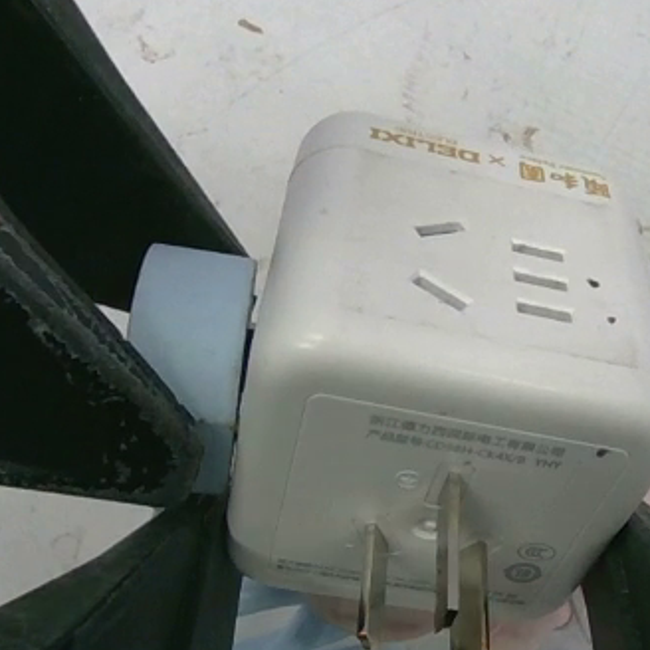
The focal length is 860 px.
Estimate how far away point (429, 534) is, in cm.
11.9
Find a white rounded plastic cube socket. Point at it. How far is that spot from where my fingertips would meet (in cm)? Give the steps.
Where the fingertips would meet: at (410, 506), depth ~ 14.9 cm
White rounded plastic cube socket: at (460, 347), depth ~ 10.5 cm
Ahead = object depth - fingertip depth = 10.5 - 14.9 = -4.4 cm
Right of the fingertips ~ 0.7 cm
Down from the fingertips ~ -2.5 cm
Total distance = sqrt(ahead**2 + right**2 + down**2) = sqrt((-4.4)**2 + 0.7**2 + (-2.5)**2) = 5.1 cm
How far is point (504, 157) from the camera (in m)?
0.137
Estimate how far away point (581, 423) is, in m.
0.107
